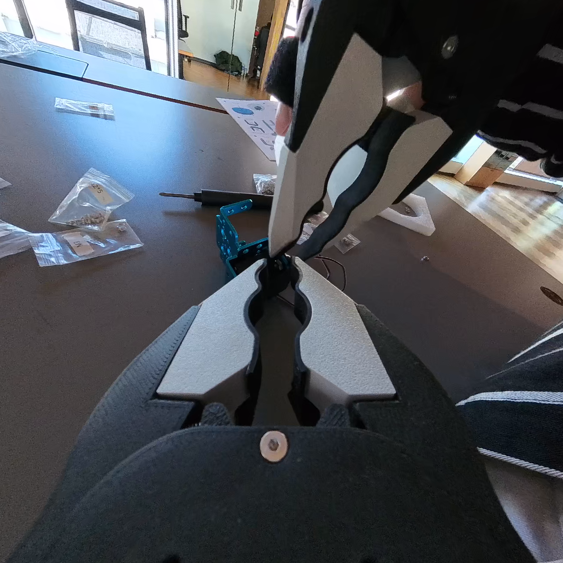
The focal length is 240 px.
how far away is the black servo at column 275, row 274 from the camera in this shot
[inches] ~6.1 inches
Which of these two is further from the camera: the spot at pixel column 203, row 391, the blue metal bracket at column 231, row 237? The blue metal bracket at column 231, row 237
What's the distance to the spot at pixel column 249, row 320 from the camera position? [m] ~0.094 meters
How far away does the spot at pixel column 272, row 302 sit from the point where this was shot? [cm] ~19.8 centimeters
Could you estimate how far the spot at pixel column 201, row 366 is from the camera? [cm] ~7.2 centimeters
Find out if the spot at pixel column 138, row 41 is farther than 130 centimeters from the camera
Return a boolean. True
